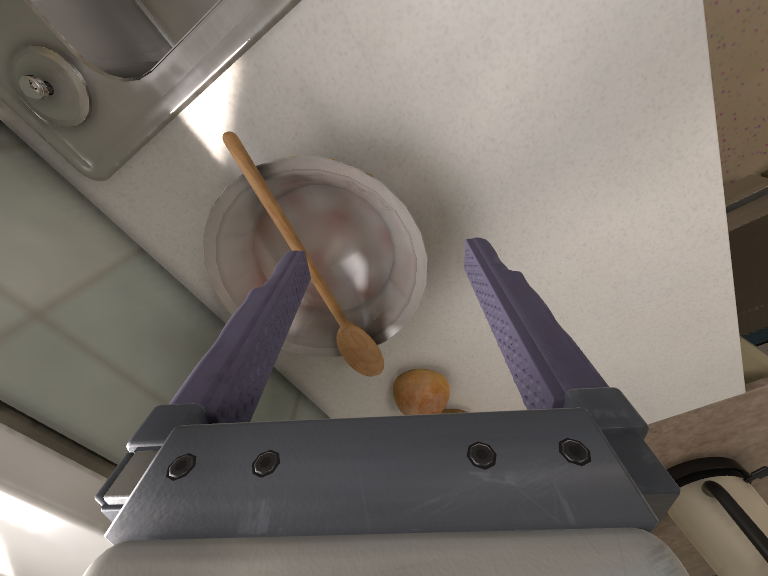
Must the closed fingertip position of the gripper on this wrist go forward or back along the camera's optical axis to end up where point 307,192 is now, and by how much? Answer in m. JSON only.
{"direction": "forward", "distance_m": 0.183}

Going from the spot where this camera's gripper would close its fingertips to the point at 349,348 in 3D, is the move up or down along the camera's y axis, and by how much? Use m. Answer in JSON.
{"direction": "down", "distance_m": 0.087}

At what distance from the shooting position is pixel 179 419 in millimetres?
75

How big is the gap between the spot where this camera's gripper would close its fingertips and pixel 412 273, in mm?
188

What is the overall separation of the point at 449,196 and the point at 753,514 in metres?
0.788

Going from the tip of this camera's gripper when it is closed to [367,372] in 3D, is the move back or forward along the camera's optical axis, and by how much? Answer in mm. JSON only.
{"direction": "forward", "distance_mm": 234}

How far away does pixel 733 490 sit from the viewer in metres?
0.597

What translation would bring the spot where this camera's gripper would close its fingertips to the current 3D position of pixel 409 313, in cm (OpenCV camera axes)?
(2.9, 4.4, 20.2)

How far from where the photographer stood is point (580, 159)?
35.0 cm

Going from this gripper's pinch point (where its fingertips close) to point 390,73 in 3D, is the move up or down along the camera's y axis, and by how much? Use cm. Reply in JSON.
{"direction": "up", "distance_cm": 19.2}

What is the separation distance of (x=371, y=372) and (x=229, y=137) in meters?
0.289

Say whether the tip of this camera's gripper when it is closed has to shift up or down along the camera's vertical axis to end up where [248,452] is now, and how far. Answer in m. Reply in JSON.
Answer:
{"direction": "down", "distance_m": 0.045}

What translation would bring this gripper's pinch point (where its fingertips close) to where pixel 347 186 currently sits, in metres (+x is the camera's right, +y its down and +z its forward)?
(-0.038, -0.089, 0.161)

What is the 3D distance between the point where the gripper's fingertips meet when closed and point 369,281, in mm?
245

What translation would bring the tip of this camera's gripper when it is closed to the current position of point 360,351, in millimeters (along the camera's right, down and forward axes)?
(-29, 92, 221)

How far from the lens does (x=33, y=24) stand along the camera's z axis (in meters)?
0.291

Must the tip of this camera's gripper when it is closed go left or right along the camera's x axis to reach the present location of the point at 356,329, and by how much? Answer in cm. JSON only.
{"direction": "left", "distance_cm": 3.2}

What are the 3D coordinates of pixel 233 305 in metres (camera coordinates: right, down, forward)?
(-0.171, 0.020, 0.367)

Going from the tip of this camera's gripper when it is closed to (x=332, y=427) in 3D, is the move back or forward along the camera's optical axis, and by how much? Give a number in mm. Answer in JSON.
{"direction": "back", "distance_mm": 107}
